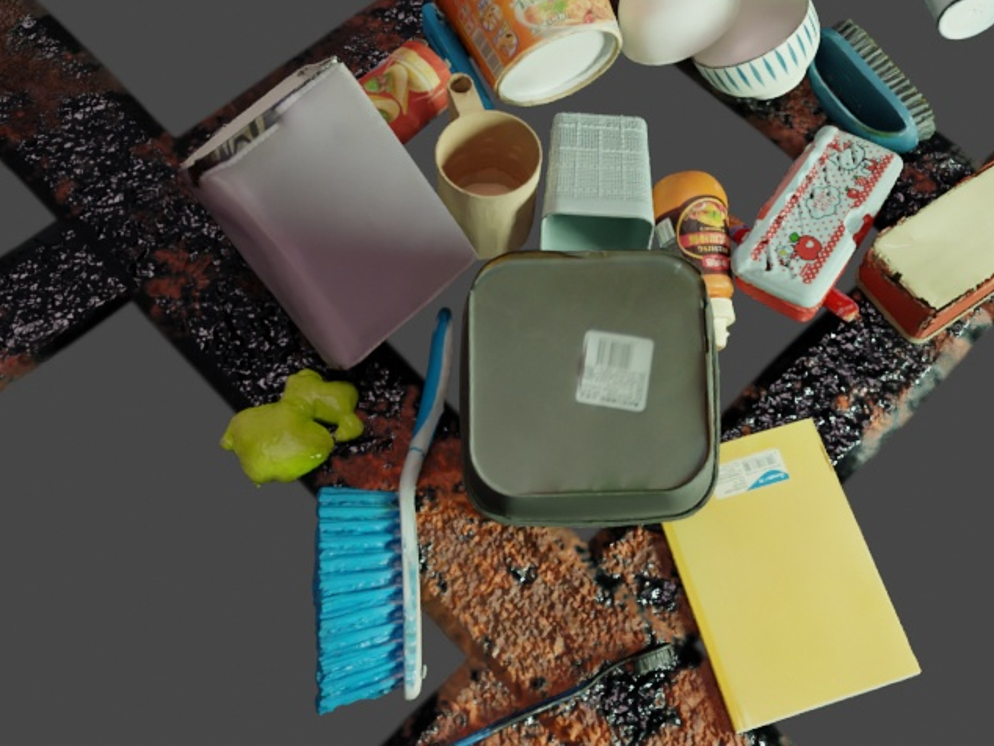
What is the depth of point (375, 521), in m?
1.028
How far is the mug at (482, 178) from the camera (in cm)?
118.3
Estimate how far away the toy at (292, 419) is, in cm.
108.6
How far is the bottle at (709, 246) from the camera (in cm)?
117.8
